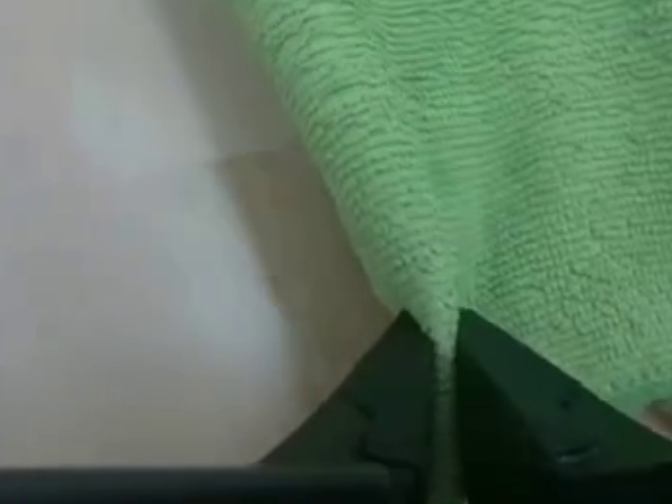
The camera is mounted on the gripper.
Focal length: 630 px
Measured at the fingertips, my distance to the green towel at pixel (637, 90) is 72 mm.
